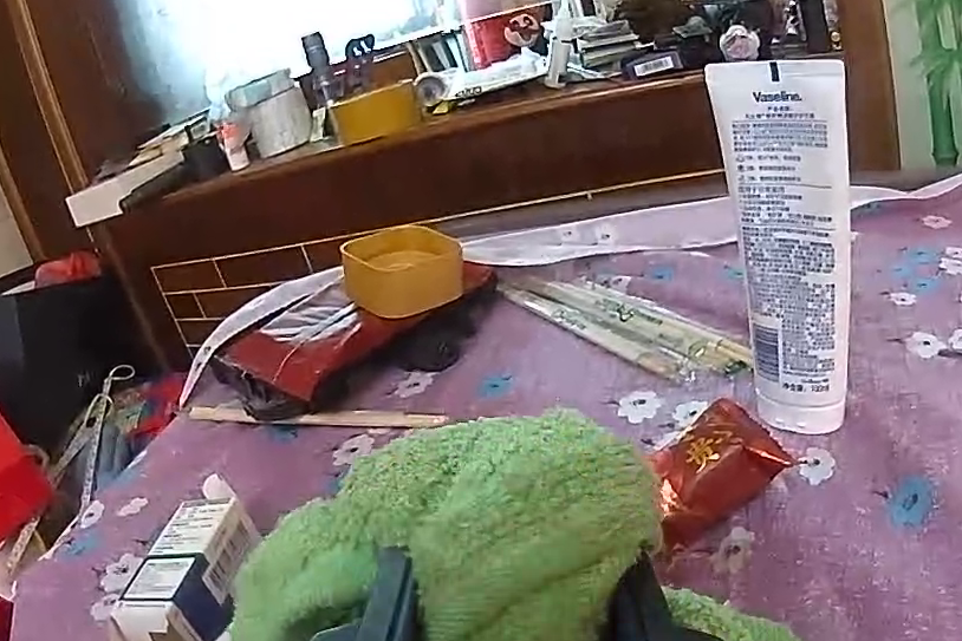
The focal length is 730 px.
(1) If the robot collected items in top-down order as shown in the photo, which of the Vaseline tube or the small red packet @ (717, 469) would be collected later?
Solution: the small red packet
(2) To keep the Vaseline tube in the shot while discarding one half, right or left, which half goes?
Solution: left
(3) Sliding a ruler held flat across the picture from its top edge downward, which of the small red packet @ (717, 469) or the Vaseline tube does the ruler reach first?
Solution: the Vaseline tube
